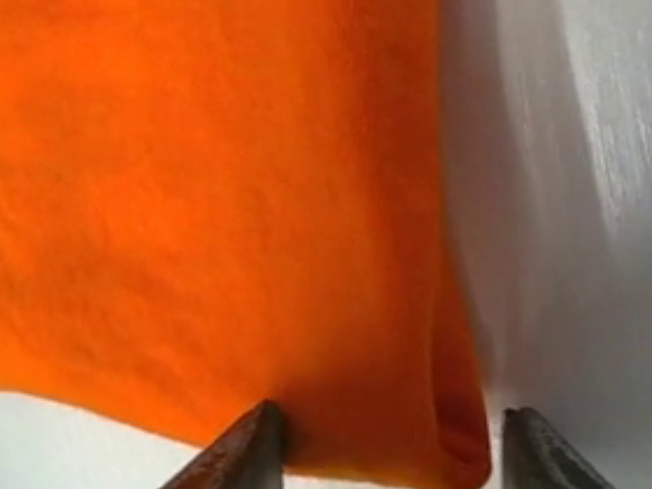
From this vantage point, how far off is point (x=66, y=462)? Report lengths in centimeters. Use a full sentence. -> Point (x=66, y=462) is at a depth of 23.3 centimetres.
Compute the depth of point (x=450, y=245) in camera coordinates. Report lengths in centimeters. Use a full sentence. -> The distance from the camera to point (x=450, y=245) is 14.5 centimetres.
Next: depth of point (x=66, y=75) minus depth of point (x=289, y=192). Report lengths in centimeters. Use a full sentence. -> The extra depth of point (x=66, y=75) over point (x=289, y=192) is 2.7 centimetres.
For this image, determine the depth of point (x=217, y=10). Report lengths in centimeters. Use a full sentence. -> The image puts point (x=217, y=10) at a depth of 15.3 centimetres.
